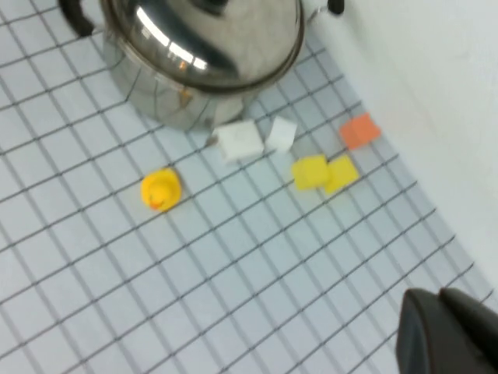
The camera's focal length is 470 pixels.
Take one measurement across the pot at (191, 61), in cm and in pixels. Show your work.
Real span ≈ 21.5 cm
Edges: (107, 65), (292, 65)
Apparent span = 292 − 107 = 185 px
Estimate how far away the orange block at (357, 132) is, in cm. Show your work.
Real span ≈ 4.8 cm
Edges: (344, 141), (373, 122)
Apparent span = √((373 − 344)² + (141 − 122)²) = 35 px
Depth = focal length × real span ÷ apparent span = 470 × 4.8 ÷ 35 = 64.5 cm
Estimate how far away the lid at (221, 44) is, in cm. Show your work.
Real span ≈ 19.2 cm
Edges: (128, 44), (298, 44)
Apparent span = 298 − 128 = 170 px
Depth = focal length × real span ÷ apparent span = 470 × 19.2 ÷ 170 = 53.1 cm
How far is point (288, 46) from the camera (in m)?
0.53
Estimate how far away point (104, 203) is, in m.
0.56
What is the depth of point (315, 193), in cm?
65.8
